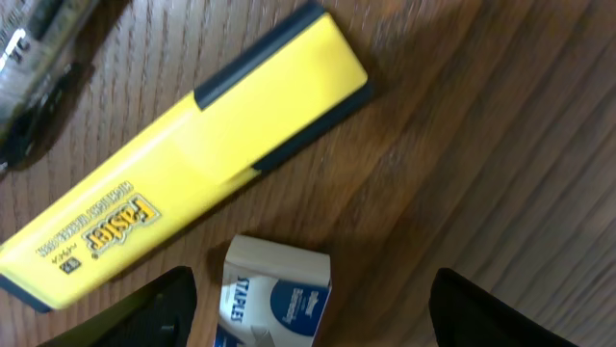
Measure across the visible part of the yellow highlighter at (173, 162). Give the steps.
Real span ~ 2.4 cm
Edges: (148, 127), (208, 210)
Span in the image = sqrt((208 - 148)**2 + (210 - 127)**2) = 102 px
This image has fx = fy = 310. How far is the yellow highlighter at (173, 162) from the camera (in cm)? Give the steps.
Distance = focal length * real span / span in the image = 310 * 2.4 / 102 = 7.3 cm
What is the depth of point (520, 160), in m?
0.09
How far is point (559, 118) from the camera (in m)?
0.08
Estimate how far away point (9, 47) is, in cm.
6.6
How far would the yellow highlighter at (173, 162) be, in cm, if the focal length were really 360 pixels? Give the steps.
Distance = focal length * real span / span in the image = 360 * 2.4 / 102 = 8.5 cm
